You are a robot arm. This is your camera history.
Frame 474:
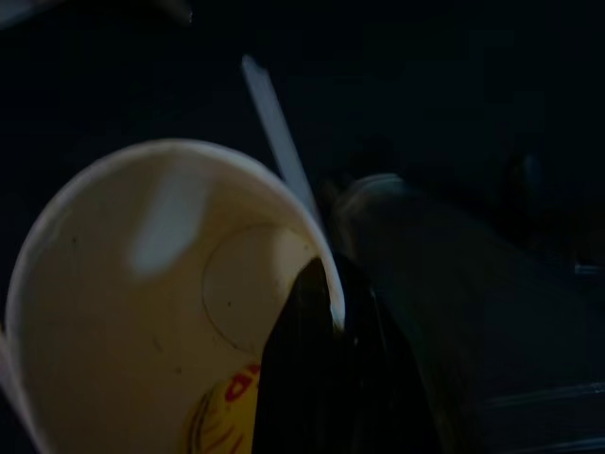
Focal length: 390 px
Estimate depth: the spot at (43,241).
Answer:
about 7.7 cm
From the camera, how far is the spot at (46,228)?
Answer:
about 7.6 cm
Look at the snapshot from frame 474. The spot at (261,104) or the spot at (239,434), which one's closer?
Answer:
the spot at (239,434)
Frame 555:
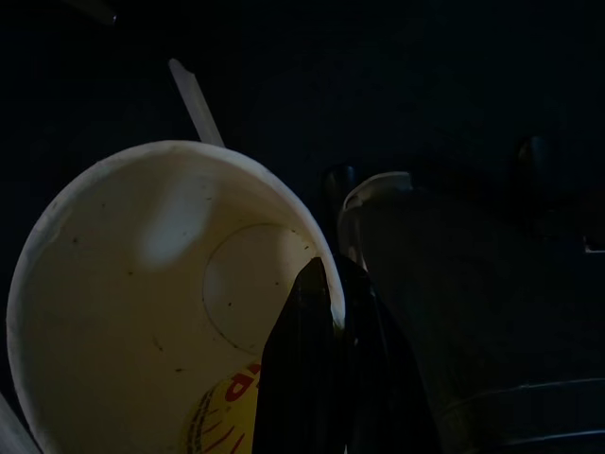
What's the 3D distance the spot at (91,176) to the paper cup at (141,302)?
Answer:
about 5.9 cm
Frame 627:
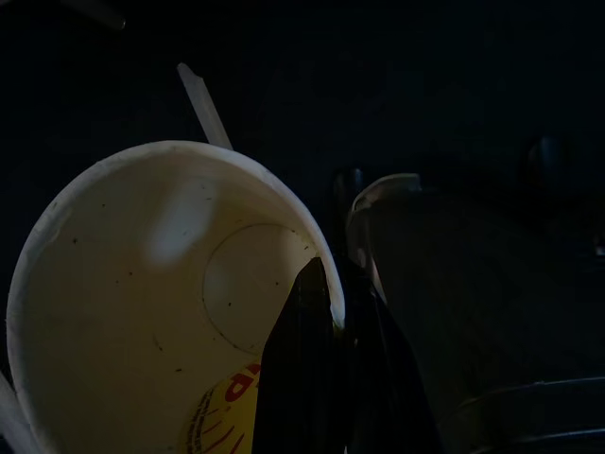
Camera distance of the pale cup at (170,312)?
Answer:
about 13.5 cm
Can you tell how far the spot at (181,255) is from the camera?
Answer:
about 13.6 cm
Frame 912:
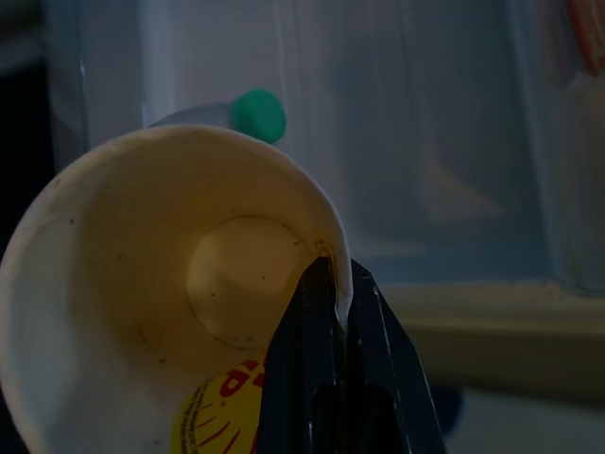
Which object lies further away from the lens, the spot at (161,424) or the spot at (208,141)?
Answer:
the spot at (161,424)
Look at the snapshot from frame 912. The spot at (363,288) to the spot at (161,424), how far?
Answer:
about 7.8 cm
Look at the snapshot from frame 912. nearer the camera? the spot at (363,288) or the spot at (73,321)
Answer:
the spot at (363,288)
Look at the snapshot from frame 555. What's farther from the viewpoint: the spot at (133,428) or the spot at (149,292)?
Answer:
the spot at (149,292)
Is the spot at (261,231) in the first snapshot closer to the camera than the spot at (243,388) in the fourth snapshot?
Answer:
no
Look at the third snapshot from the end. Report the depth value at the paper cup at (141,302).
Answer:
about 12.1 cm
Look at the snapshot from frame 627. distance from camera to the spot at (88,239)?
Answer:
about 9.4 cm
